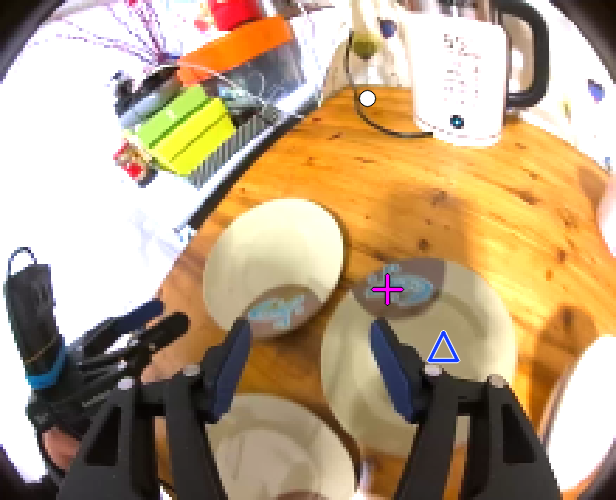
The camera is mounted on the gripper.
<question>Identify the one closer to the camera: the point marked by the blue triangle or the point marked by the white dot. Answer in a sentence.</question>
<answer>The point marked by the blue triangle sits closer.</answer>
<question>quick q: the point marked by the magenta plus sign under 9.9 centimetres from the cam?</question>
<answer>No</answer>
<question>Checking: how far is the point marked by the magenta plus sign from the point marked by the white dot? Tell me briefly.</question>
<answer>Approximately 38.1 centimetres.</answer>
